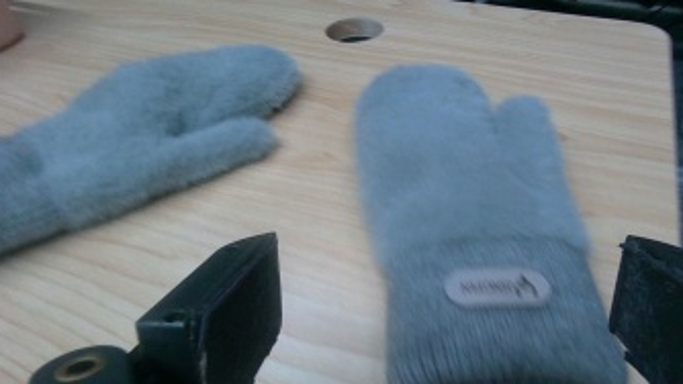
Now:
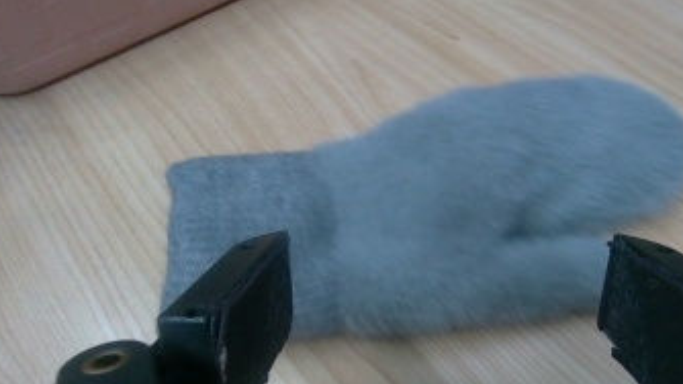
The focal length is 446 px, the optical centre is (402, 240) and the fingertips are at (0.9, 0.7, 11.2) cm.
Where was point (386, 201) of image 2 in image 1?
[77, 136]
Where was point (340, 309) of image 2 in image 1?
[55, 202]
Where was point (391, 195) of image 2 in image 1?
[80, 132]
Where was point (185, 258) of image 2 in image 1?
out of view
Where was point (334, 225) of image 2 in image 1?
[40, 161]
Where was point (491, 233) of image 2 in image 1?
[157, 131]
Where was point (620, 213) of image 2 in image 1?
[249, 105]
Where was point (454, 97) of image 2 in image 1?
[116, 71]
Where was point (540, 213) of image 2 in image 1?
[192, 116]
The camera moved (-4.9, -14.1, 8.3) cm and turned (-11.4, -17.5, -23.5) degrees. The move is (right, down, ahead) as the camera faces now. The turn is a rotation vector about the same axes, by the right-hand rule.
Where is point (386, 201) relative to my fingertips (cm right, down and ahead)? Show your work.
Match in image 1: (77, 136)
Lens distortion: small
Corrected for the turn = (77, 136) rotated by (11.4, 17.5, 23.5) degrees = (309, -31)
Parallax in y = -31 - 201 = -232 px
Pixels from centre = -31 - 240 = -271 px
Depth = (focal length · move down - pixels from centre · move ahead) / parallax = (446 · (-14.1) - (-271) · 8.3) / (-232) = (-6288.6 - (-2249.3)) / (-232) = -4039.3 / (-232) = 17.4 cm
Right of the camera = (x - centre x) · depth / focal length = (386 - 402) · 17.4 / 446 = -0.6 cm
Down from the camera = (y - centre y) · depth / focal length = (201 - 240) · 17.4 / 446 = -1.5 cm
Offset = (right, down, depth) - fingertips = (-0.6, -1.5, 17.4) - (0.9, 0.7, 11.2) = (-1.5, -2.2, 6.2) cm
Between the fingers? no
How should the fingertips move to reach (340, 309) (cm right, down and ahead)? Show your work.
Match in image 1: (55, 202)
Lens distortion: small
Corrected for the turn = (55, 202) rotated by (11.4, 17.5, 23.5) degrees = (274, 26)
Parallax in y = 26 - 309 = -283 px
Pixels from centre = 26 - 240 = -214 px
Depth = (focal length · move down - pixels from centre · move ahead) / parallax = (446 · (-14.1) - (-214) · 8.3) / (-283) = (-6288.6 - (-1776.2)) / (-283) = -4512.4 / (-283) = 15.9 cm
Right of the camera = (x - centre x) · depth / focal length = (340 - 402) · 15.9 / 446 = -2.2 cm
Down from the camera = (y - centre y) · depth / focal length = (309 - 240) · 15.9 / 446 = 2.5 cm
Offset = (right, down, depth) - fingertips = (-2.2, 2.5, 15.9) - (0.9, 0.7, 11.2) = (-3.1, 1.8, 4.7) cm
Between the fingers? no
